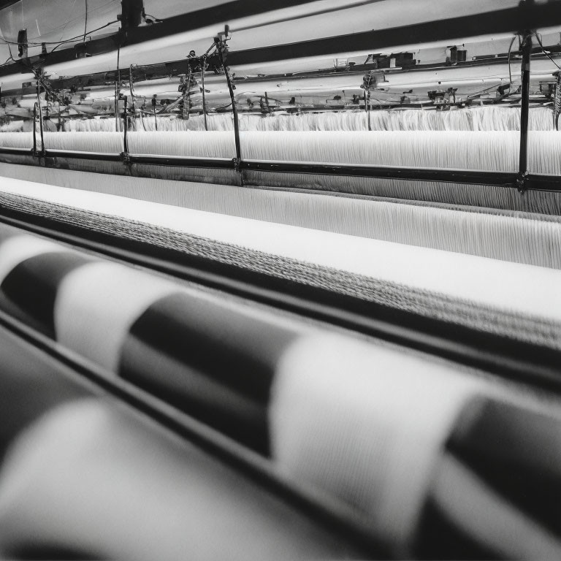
What's the difference between how far the horizontal metal bar near column 311, row 168 is and how far the metal rod near column 524, row 113 is from the camera?
Options: 0.4 m | 0.7 m
0.4 m
am i right that the spot at pixel column 245, row 201 is further from camera than the spot at pixel column 184, row 326
Options: Yes | No
Yes
Quick check: how far is the metal rod near column 524, row 113 from the horizontal metal bar near column 311, row 168?
Options: 0.7 m | 2.1 m | 1.2 m
0.7 m
Based on this photo, what's the distance between the spot at pixel column 184, row 326 and the spot at pixel column 208, row 176?
Options: 4.0 m | 7.5 m | 2.1 m | 1.2 m
1.2 m
Estimate how far from the lens the spot at pixel column 150, row 345 is.
Options: 1.8 m | 2.5 m
1.8 m
At what distance from the camera does the spot at pixel column 208, row 176 appear?
Options: 5.8 m | 2.8 m | 4.0 m
2.8 m
How far is it from the spot at pixel column 245, row 201 over to the spot at pixel column 150, row 345?
Options: 0.6 m | 1.1 m | 0.3 m
1.1 m
